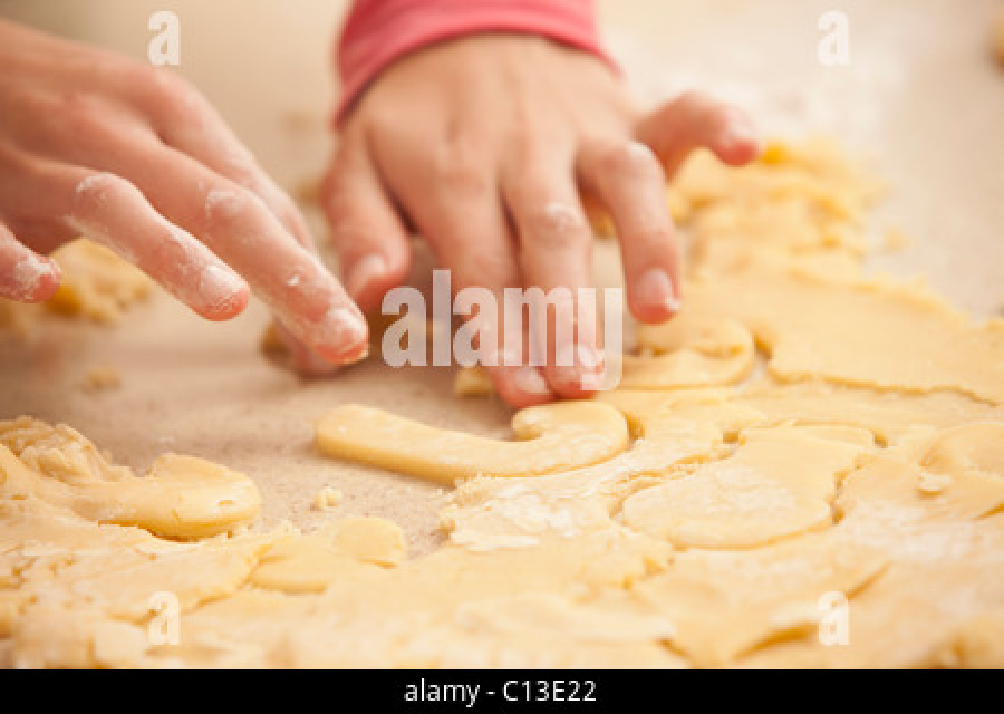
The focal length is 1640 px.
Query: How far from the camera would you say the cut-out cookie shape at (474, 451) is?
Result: 36.7 cm
